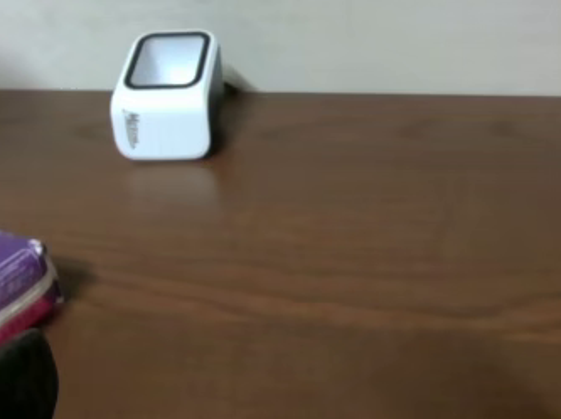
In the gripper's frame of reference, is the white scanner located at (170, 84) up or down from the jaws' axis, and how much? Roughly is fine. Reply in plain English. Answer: The gripper's vertical error to the white scanner located at (170, 84), expressed in its own frame, is 6 cm down.
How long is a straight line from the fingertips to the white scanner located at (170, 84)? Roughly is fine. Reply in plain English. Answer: The distance separating the white scanner located at (170, 84) from the fingertips is 42 cm.
